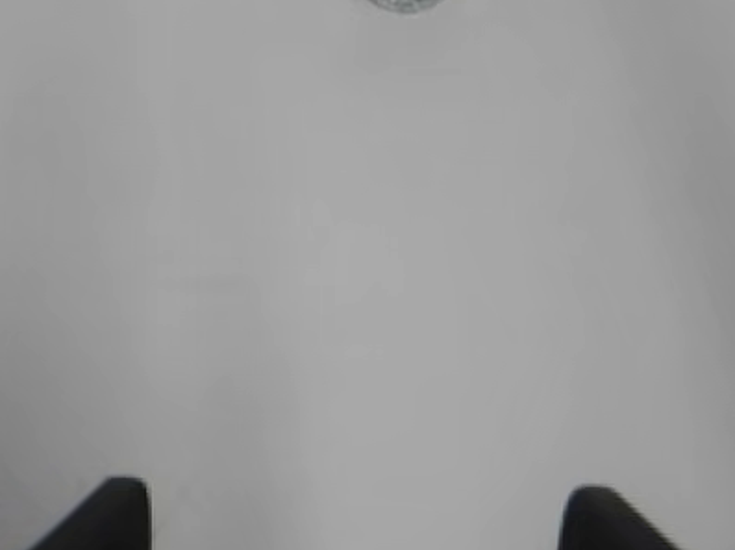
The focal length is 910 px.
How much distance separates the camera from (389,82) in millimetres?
492

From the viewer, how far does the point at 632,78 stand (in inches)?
20.21

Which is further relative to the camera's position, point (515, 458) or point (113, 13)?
point (113, 13)

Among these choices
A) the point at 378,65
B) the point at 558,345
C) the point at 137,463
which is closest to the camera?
the point at 137,463

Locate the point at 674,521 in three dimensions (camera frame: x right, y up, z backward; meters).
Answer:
(0.136, -0.109, -0.408)

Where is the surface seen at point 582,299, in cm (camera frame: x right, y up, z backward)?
(10.5, -1.2, -45.0)

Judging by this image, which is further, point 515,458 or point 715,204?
point 715,204

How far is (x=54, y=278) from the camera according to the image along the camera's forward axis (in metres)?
0.419

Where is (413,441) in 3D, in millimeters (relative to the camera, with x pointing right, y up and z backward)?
(21, -75, -408)

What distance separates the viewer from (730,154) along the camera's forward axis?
0.499 meters

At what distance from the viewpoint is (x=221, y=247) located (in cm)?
43.7

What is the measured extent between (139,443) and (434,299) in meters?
0.152

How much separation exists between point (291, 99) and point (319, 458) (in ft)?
0.630

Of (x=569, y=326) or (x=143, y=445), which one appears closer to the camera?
(x=143, y=445)

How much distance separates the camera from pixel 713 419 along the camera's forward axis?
0.431m

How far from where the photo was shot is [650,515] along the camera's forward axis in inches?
16.06

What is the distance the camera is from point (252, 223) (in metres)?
0.445

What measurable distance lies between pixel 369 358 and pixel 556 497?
10.3cm

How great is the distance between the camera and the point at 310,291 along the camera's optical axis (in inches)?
17.04

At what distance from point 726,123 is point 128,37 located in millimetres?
327

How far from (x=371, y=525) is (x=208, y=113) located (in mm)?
222

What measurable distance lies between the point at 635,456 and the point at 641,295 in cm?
8.2

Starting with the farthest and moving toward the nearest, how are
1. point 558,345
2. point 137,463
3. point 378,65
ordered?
point 378,65, point 558,345, point 137,463
